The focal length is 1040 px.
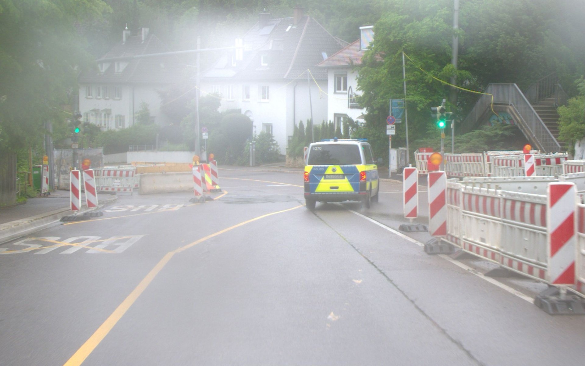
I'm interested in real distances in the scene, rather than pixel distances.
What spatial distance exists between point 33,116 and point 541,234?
2117cm

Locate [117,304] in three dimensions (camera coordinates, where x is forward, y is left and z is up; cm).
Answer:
(1115, 185, -133)

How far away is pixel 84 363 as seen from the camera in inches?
316

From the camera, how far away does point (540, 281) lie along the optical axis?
12.8m

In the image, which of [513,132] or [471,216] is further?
[513,132]

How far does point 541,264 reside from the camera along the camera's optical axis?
40.0 feet

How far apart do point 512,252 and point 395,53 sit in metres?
42.9

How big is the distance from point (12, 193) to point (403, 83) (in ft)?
79.9

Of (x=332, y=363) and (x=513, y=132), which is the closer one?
(x=332, y=363)

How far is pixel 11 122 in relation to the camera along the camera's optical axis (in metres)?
28.6

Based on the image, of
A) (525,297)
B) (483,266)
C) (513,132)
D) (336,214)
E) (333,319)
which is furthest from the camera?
(513,132)

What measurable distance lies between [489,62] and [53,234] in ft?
116

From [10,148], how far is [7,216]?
26.3 ft

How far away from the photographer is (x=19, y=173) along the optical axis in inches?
1269

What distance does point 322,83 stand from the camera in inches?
3020

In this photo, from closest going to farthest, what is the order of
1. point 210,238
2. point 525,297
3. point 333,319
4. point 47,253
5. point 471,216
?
1. point 333,319
2. point 525,297
3. point 471,216
4. point 47,253
5. point 210,238

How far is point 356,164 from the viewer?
94.2 ft

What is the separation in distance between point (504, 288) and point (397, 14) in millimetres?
41524

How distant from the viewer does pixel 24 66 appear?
89.0 feet

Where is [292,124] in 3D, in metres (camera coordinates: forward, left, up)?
(76.18, -0.18, 3.98)

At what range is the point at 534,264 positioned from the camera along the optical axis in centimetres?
1240

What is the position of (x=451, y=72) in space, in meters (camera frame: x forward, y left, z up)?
(49.91, -7.68, 5.06)

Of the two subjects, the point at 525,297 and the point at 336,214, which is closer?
the point at 525,297
